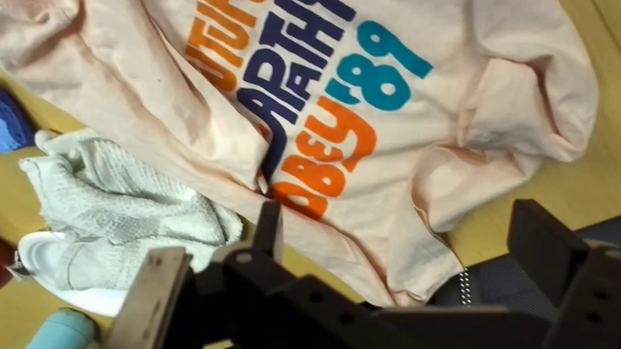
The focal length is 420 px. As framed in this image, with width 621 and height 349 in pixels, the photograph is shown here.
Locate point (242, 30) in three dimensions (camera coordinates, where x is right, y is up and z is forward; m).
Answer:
(-0.047, 0.100, 0.292)

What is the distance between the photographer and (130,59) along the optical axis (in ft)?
1.036

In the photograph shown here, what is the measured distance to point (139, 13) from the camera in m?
0.303

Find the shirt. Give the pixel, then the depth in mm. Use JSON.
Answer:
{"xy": [392, 160], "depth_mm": 329}

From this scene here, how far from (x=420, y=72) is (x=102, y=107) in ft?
0.779

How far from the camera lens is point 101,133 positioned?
13.11 inches

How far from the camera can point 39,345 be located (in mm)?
582

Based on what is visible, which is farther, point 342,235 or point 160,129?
point 342,235

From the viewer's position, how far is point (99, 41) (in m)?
0.319

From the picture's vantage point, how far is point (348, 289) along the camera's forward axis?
41.5 cm

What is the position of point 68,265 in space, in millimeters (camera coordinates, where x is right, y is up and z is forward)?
(-230, -87, 406)

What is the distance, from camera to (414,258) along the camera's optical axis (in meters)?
0.356

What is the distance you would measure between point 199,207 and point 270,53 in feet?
0.502

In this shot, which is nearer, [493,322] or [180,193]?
[493,322]

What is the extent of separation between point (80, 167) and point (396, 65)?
0.278 m

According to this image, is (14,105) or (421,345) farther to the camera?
(14,105)

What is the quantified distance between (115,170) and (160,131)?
0.057 meters

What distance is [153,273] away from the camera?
0.107 meters
